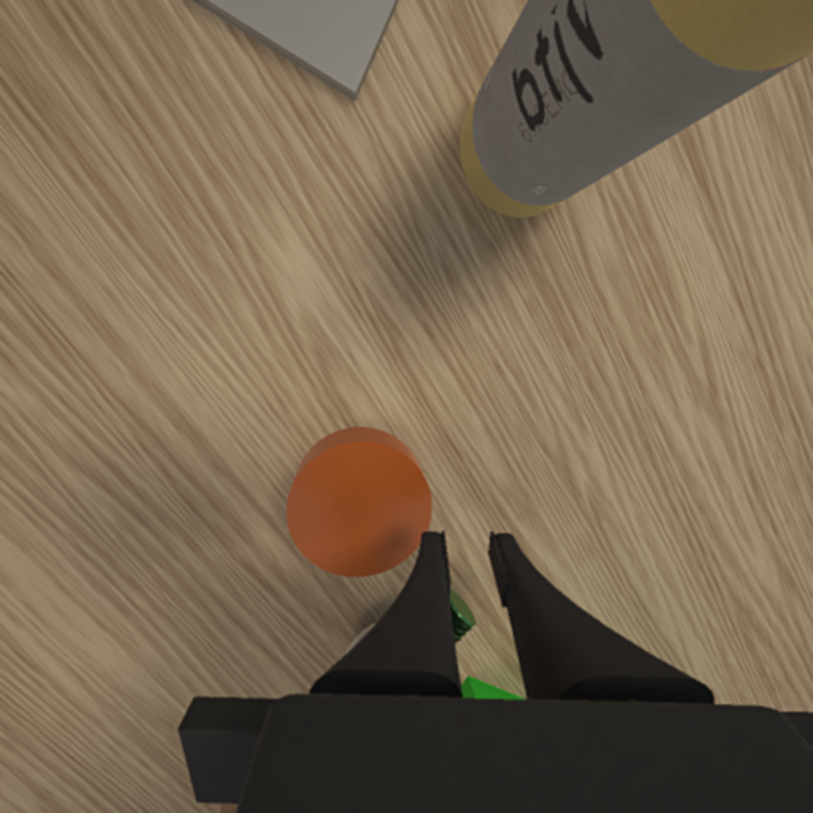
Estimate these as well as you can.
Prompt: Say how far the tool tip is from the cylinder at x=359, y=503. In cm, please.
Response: 3.9 cm

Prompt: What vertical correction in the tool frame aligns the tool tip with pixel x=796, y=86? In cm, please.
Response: up by 14.4 cm

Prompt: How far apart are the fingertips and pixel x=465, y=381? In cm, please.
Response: 6.2 cm

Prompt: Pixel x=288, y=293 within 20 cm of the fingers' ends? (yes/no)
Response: yes

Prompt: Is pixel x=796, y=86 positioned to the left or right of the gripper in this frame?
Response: right

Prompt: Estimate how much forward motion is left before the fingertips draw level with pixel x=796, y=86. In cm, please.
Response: 8.5 cm

